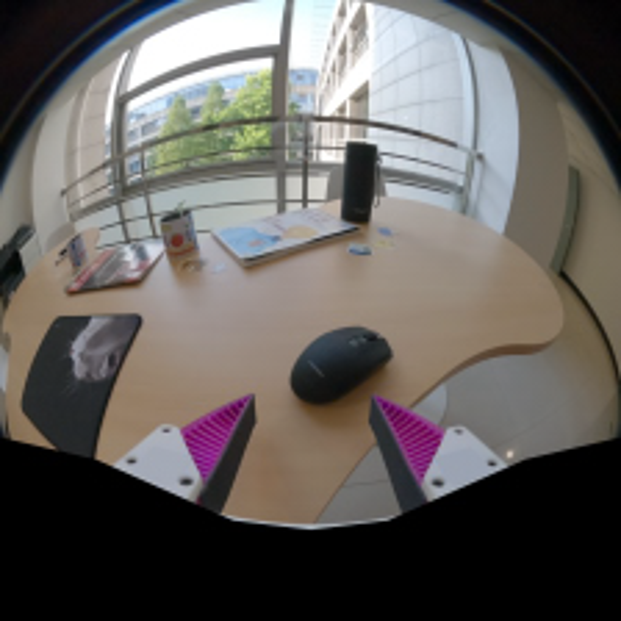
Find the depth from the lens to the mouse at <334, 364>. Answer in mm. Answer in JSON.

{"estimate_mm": 206}

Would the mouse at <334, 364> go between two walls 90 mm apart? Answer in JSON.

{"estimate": true}

